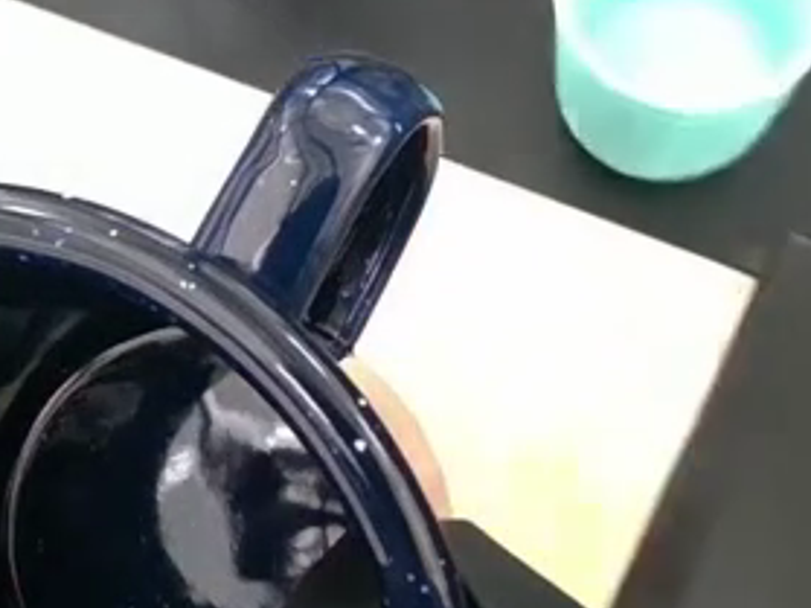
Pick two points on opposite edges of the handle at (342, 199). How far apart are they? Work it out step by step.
Physical span ~ 2.3 cm
Opposite edges: (249, 146), (408, 237)
Span in pixels = sqrt((408 - 249)**2 + (237 - 146)**2) = 183 px
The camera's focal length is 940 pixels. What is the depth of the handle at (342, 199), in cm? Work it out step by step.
Depth = focal length * physical span / span in pixels = 940 * 2.3 / 183 = 11.8 cm
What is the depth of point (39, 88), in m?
0.28
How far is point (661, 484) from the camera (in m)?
0.23
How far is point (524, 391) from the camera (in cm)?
24.0
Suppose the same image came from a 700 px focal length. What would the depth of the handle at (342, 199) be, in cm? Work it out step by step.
Depth = focal length * physical span / span in pixels = 700 * 2.3 / 183 = 8.8 cm
